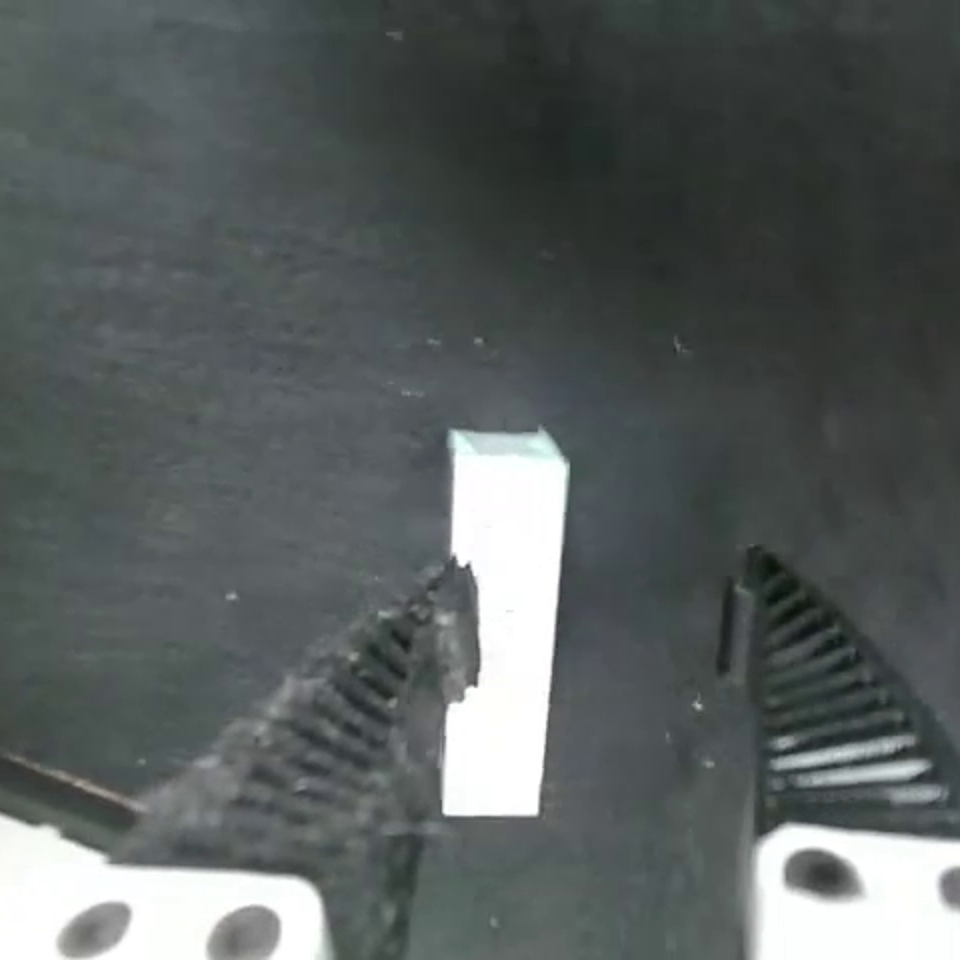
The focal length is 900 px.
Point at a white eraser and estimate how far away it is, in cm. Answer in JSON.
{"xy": [507, 623], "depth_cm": 13.1}
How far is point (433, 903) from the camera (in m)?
0.17
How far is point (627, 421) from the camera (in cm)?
14.6
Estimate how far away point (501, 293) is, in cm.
13.6
